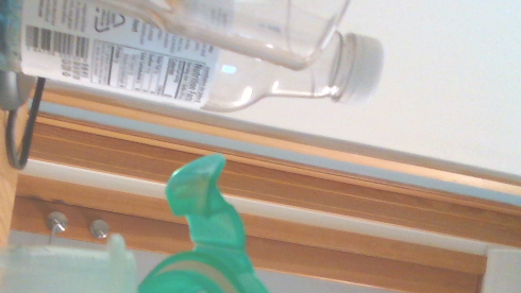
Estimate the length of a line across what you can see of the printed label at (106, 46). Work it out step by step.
Physical size ≈ 8.2 cm
Endpoints: (23, 29), (212, 69)
Size in the image = √((212 - 23)² + (69 - 29)²) = 193 px
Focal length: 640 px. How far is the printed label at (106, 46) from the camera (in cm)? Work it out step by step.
Depth = focal length × physical size / size in the image = 640 × 8.2 / 193 = 27.2 cm
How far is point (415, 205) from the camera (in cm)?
187.6
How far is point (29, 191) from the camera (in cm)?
185.5
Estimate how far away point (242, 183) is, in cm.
176.4
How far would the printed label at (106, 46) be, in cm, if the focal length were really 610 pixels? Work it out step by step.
Depth = focal length × physical size / size in the image = 610 × 8.2 / 193 = 25.9 cm
